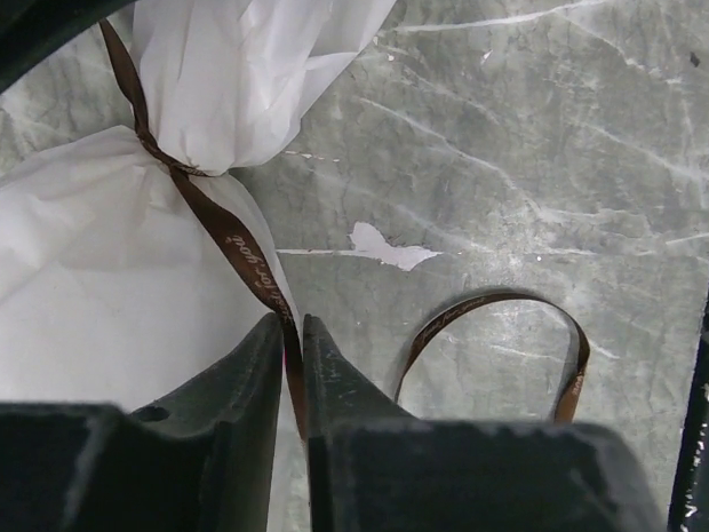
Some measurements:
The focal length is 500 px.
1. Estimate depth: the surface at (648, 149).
18.5 cm or so.
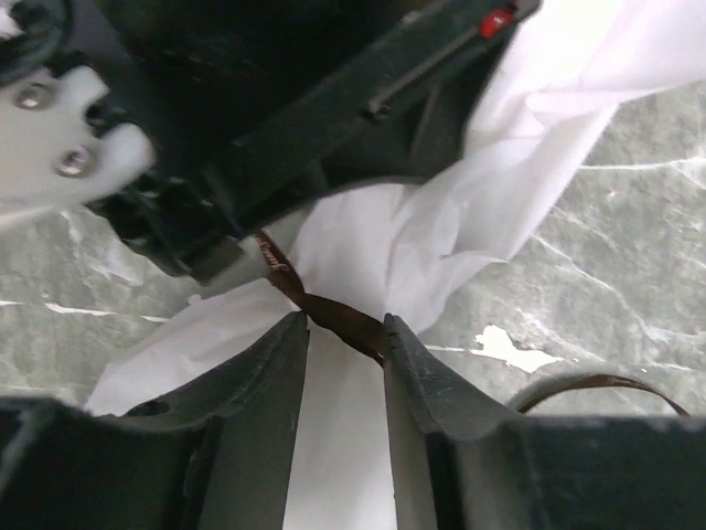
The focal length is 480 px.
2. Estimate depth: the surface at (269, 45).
7.7 cm or so.
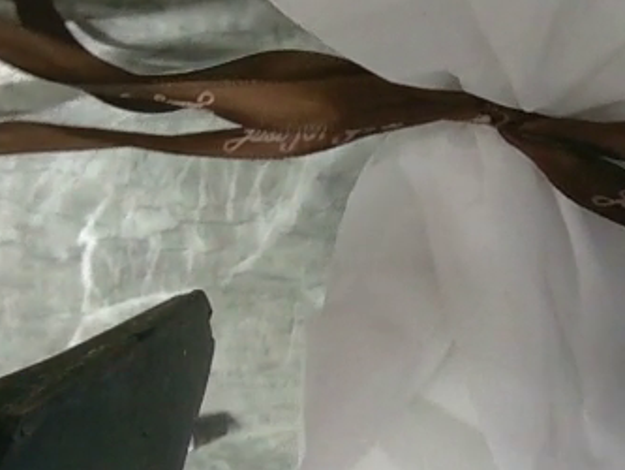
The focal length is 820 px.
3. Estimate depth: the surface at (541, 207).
12.8 cm or so.
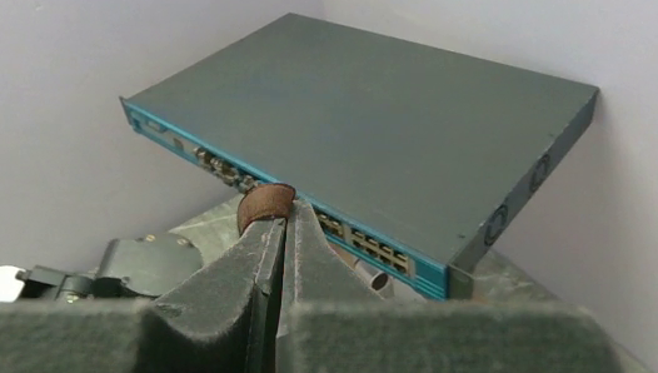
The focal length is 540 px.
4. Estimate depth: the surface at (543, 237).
70.8 cm or so.
